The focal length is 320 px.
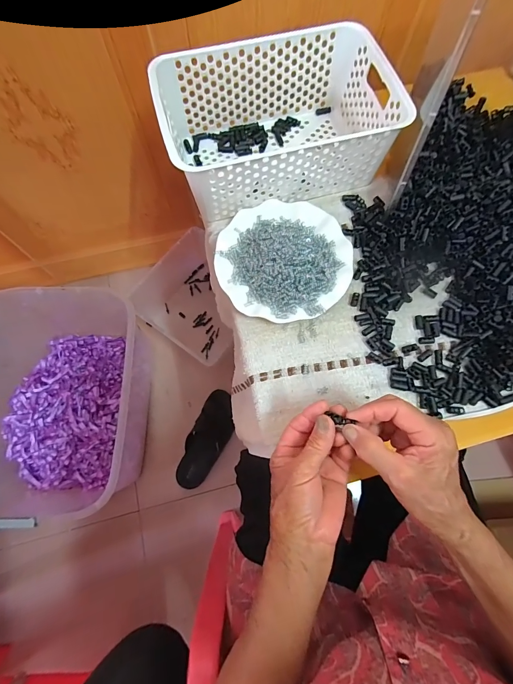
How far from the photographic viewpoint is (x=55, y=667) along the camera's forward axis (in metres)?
0.73

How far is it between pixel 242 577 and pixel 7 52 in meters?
0.78

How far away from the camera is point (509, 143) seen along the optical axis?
0.46 m

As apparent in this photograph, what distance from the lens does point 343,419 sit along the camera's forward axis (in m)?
0.31

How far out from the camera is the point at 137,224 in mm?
849

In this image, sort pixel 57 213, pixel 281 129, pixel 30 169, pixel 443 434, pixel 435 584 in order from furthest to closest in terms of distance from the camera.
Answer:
pixel 57 213 > pixel 30 169 > pixel 281 129 > pixel 435 584 > pixel 443 434

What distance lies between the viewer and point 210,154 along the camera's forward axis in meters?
0.52

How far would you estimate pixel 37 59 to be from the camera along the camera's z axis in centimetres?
46.9

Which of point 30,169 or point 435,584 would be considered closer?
point 435,584

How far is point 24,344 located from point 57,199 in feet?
1.46

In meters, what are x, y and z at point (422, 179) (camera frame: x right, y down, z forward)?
(0.218, -0.214, 0.423)

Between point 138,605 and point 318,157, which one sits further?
point 138,605

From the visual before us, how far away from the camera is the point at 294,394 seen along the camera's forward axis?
0.40m

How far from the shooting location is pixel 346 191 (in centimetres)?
48.8

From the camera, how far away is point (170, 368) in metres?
0.90

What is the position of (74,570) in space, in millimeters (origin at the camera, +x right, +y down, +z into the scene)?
(-451, 565, 796)

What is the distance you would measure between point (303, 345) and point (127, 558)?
741 millimetres

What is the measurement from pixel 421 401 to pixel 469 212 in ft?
0.85

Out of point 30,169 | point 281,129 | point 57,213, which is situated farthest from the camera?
point 57,213

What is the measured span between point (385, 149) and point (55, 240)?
0.78 metres

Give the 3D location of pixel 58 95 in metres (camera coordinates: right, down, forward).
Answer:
(-0.321, -0.400, 0.521)

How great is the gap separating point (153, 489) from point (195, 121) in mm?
799

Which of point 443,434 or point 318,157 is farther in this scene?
point 318,157
